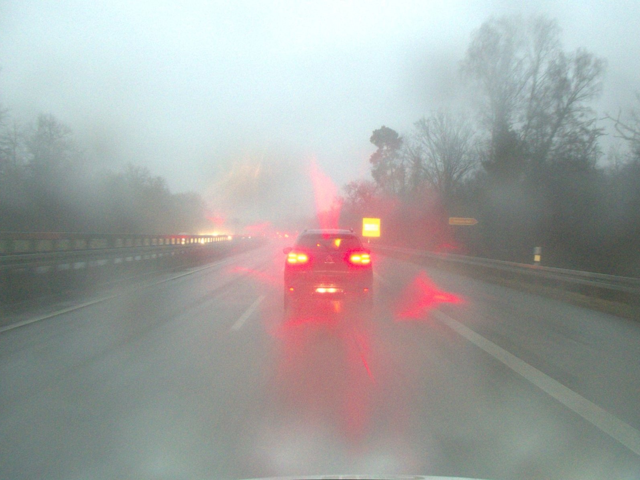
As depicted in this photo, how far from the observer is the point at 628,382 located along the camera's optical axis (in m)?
6.86

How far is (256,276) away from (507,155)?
130 ft

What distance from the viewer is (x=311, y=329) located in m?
11.7

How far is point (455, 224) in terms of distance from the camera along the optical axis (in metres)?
34.5

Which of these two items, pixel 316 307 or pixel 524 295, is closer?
pixel 316 307

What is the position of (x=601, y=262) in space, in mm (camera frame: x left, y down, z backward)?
(-10211, 772, -23119)

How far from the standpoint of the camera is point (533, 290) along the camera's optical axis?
763 inches

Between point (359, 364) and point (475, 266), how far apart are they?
23760 millimetres

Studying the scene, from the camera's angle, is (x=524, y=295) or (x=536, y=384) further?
(x=524, y=295)

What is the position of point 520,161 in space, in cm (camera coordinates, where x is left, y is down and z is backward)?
(-1489, -557, -4756)

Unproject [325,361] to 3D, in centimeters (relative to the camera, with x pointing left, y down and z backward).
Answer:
(-11, 209, -1168)

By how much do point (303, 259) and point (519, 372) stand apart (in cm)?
508

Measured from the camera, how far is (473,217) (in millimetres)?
34337

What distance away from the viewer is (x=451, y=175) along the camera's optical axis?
34.5m

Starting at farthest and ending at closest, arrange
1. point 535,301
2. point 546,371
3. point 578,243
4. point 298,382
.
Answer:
point 578,243
point 535,301
point 546,371
point 298,382

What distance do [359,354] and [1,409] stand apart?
6.93m

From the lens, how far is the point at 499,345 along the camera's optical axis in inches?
369

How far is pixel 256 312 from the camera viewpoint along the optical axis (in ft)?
38.7

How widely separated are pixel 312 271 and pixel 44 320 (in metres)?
4.82

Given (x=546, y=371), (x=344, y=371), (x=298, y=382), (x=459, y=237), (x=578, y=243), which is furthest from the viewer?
(x=459, y=237)

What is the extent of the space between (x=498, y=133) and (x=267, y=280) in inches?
1563

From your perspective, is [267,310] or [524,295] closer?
[267,310]

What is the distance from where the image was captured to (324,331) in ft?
38.2
